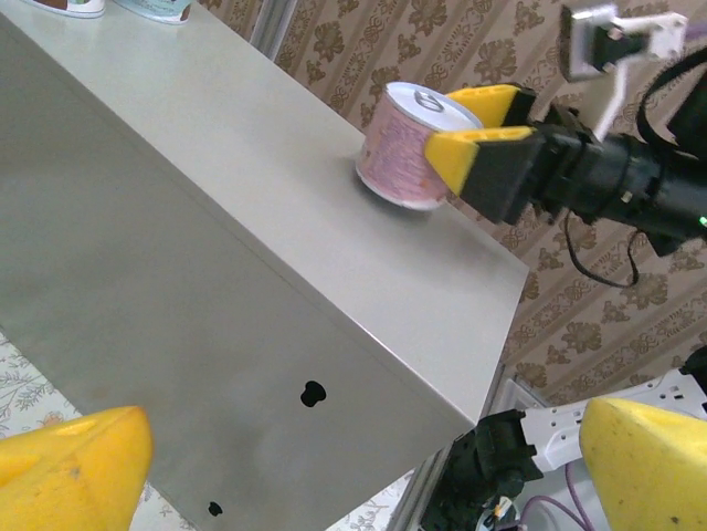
| 3D distance between point column 461, row 27 and the pink can at column 399, row 154 (centimetres) | 52 |
| closest between point column 519, row 71 and the pink can at column 399, row 154 | pink can at column 399, row 154 |
| measured depth of point column 309, row 18 (centimetres) | 80 |
| closer: point column 248, row 324 or point column 461, row 27 | point column 248, row 324 |
